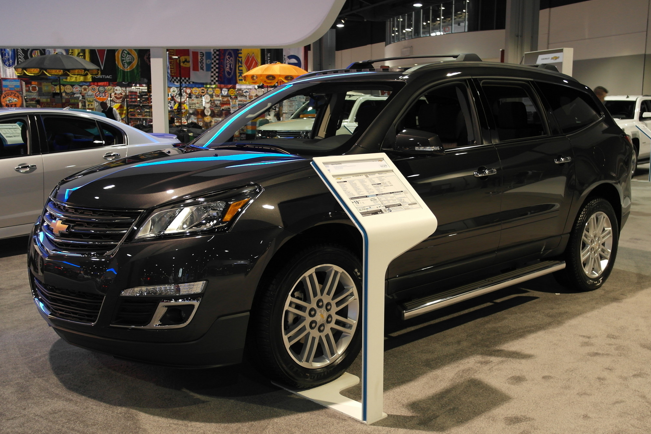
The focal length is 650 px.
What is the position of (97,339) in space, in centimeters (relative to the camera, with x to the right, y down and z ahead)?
(-102, 55, 297)

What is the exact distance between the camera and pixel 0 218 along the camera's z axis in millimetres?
6016

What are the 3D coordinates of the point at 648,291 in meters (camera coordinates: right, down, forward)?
(2.52, 0.58, 4.96)

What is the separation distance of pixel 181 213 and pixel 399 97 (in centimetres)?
138

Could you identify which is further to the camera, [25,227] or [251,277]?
[25,227]

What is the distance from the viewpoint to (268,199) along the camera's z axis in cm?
295

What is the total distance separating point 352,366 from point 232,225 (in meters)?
1.23

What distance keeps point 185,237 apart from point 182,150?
1270 mm

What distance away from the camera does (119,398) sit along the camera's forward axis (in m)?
3.21

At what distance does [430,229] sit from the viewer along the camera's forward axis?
2.85 meters

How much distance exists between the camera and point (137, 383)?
338 centimetres

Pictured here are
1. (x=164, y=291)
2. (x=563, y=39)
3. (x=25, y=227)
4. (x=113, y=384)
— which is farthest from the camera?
(x=563, y=39)

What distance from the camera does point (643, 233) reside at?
7.32 m

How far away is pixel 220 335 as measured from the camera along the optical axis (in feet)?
9.42

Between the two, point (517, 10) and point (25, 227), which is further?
point (517, 10)

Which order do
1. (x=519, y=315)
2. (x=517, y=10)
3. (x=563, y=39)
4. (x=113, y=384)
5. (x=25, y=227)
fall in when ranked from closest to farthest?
1. (x=113, y=384)
2. (x=519, y=315)
3. (x=25, y=227)
4. (x=517, y=10)
5. (x=563, y=39)

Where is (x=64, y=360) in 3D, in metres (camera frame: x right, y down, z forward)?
(-1.47, 0.81, 3.72)

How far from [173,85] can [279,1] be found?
460cm

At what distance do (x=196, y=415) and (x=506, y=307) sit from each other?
2457 millimetres

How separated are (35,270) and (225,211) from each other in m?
1.07

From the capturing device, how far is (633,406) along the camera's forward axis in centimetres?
303

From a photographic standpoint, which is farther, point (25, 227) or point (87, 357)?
point (25, 227)

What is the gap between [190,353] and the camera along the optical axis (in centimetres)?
288
